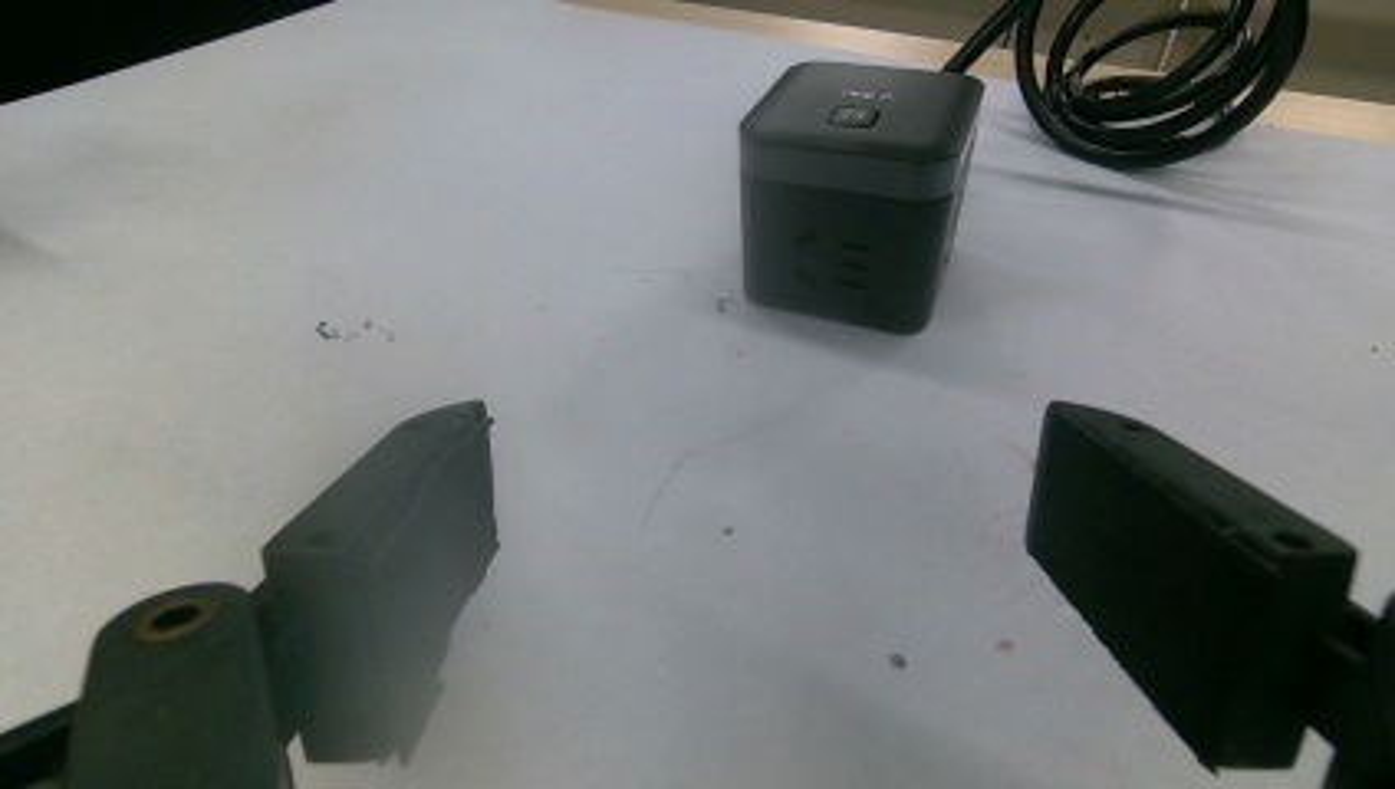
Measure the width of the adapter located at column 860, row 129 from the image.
My estimate is 5.8cm.

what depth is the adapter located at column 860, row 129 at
The adapter located at column 860, row 129 sits about 18.5cm away.

